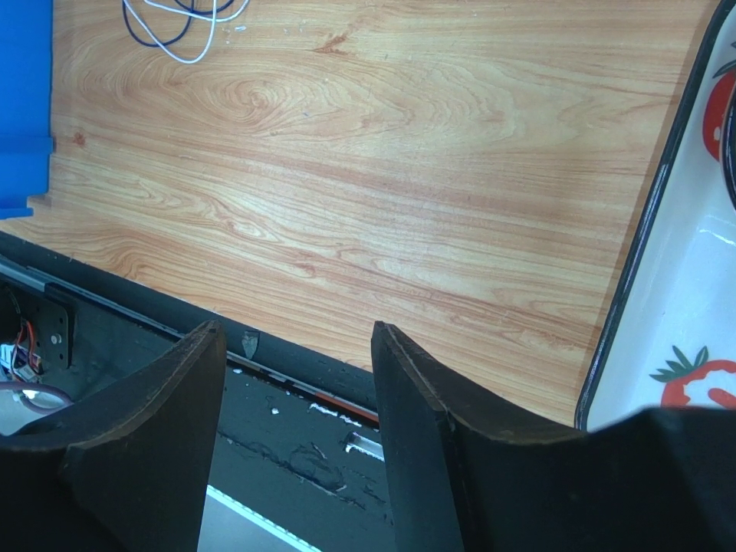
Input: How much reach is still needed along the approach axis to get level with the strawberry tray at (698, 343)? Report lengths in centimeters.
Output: 4.2 cm in the pointing direction.
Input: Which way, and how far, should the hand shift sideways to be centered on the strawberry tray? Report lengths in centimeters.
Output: For the strawberry tray: 19.2 cm right.
